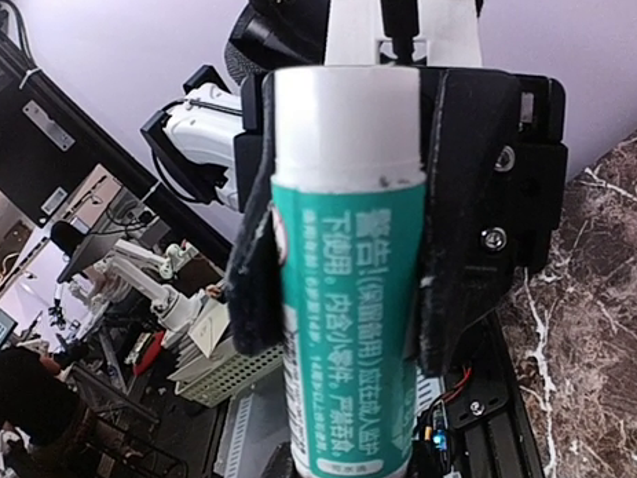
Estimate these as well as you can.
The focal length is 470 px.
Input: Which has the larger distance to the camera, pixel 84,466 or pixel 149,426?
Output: pixel 149,426
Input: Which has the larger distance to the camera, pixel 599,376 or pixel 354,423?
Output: pixel 599,376
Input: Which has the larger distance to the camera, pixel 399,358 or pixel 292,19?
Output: pixel 292,19
